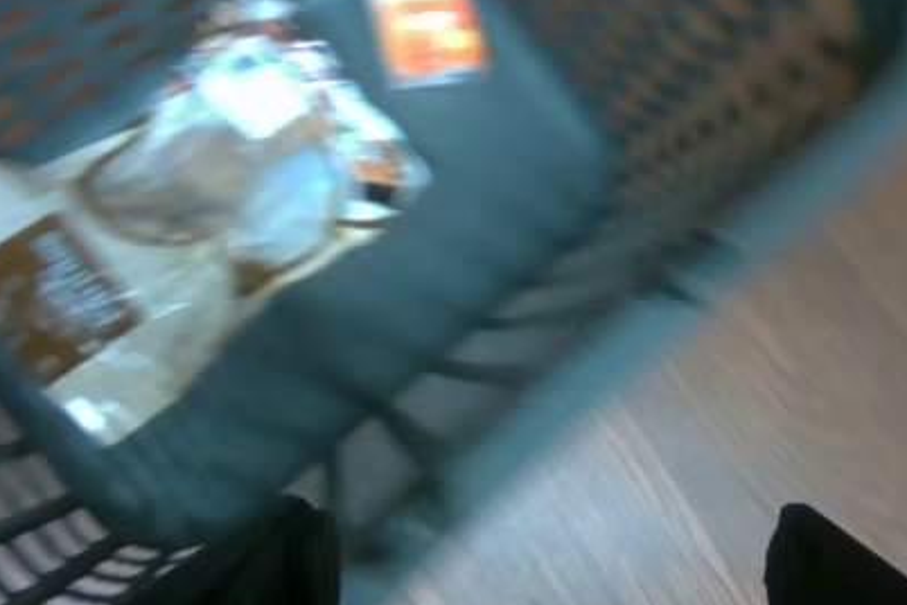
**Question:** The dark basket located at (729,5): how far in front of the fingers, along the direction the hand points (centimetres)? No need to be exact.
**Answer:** 27cm

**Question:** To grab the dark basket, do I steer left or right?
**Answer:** right

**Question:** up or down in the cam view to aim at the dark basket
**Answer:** up

